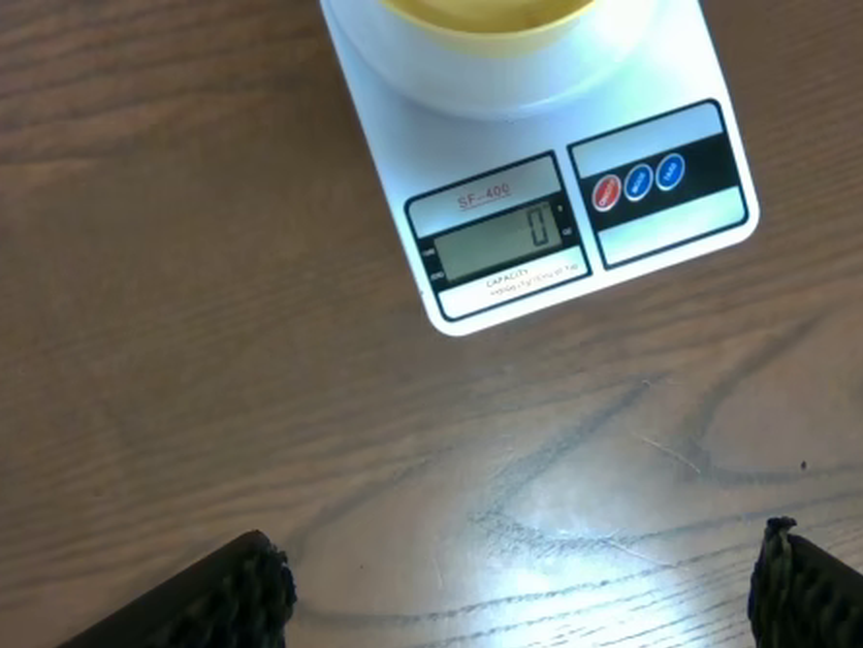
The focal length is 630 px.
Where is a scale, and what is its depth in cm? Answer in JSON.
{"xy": [580, 191], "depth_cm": 26.8}
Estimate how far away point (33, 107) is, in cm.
28.4
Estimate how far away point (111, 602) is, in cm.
29.2
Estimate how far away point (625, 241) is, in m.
0.272
